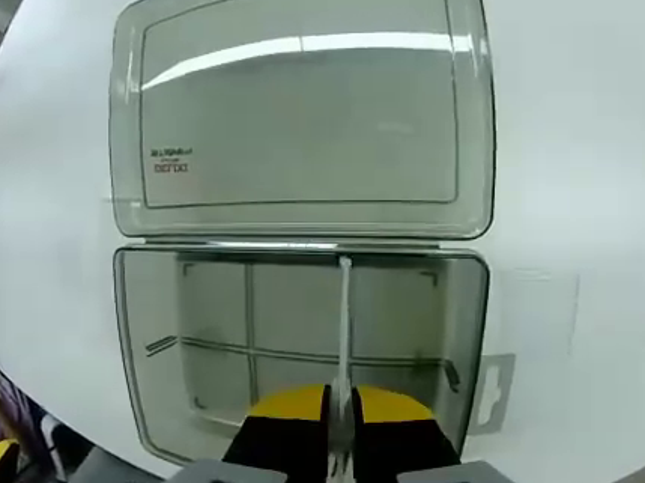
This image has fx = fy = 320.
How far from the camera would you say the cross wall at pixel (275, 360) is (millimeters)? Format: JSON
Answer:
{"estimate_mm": 163}
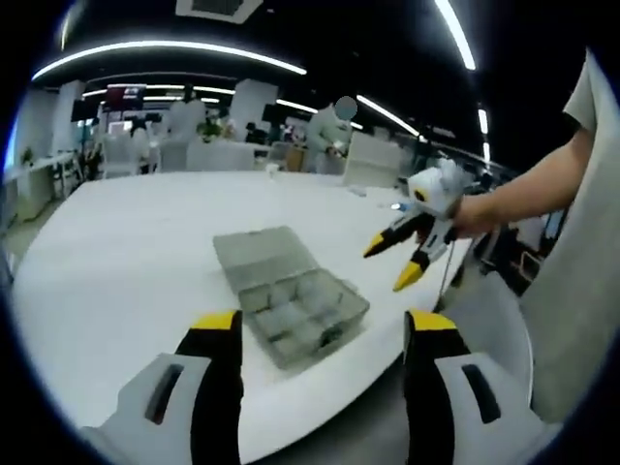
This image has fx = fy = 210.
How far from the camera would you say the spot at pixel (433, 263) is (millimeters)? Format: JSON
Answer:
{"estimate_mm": 567}
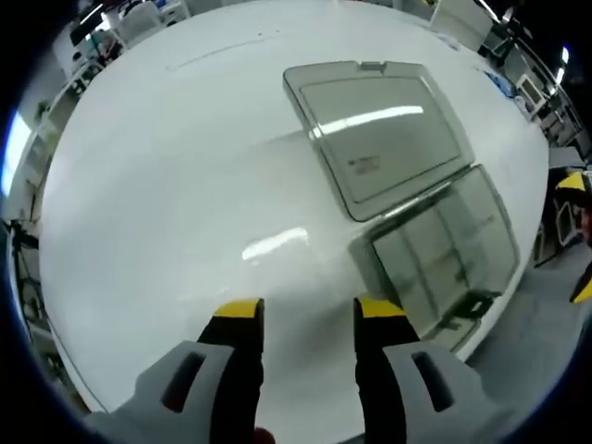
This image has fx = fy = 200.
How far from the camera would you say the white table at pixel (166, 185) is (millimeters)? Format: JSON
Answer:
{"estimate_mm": 159}
